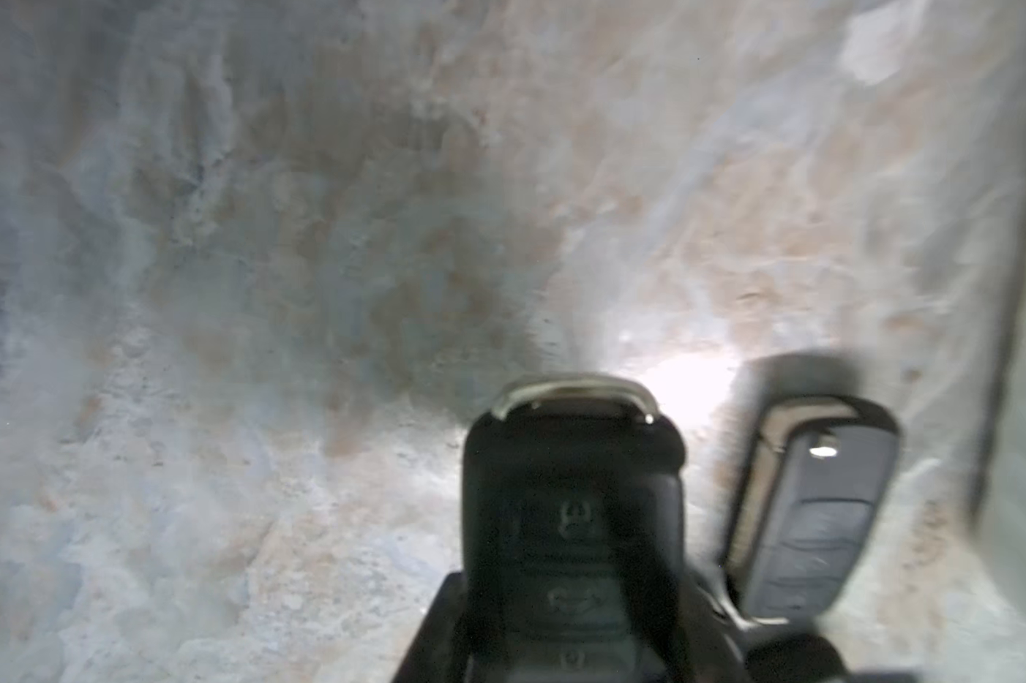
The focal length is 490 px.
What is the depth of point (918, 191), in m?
0.102
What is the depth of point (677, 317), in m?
0.106
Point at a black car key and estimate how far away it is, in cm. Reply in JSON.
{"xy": [574, 454], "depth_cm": 7.2}
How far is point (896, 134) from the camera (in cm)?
9.7
